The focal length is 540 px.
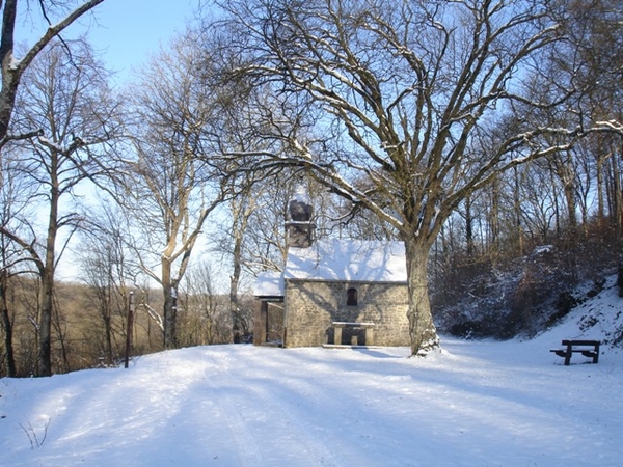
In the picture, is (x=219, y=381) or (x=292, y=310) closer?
(x=219, y=381)

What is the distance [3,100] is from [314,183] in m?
9.65

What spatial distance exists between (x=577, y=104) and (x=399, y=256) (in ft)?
50.8

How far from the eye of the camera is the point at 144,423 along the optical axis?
8227 mm

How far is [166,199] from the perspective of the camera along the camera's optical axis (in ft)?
89.4

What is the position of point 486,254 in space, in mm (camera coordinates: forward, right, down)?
(15805, 5116, 622)

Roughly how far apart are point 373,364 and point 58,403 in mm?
8800

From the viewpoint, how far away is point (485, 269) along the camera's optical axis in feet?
118

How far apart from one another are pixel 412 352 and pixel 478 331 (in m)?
16.8

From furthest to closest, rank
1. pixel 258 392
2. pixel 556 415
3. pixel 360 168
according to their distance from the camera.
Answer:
pixel 360 168
pixel 258 392
pixel 556 415

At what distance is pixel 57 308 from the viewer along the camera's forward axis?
32.8 meters

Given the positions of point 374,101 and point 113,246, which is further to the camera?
point 113,246

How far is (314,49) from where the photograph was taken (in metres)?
13.6

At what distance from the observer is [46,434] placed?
308 inches

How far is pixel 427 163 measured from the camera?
1630 centimetres

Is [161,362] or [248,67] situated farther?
[161,362]

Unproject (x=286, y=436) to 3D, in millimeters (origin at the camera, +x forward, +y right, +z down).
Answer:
(6914, -325, 2596)

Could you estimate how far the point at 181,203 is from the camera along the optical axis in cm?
2664

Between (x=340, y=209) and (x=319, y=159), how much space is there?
6.31 meters

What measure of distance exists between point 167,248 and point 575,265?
19799 millimetres

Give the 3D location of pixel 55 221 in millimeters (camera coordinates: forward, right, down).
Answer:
(19484, -9226, -430)

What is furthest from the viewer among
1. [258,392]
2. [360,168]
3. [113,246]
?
[113,246]

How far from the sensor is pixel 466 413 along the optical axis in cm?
802
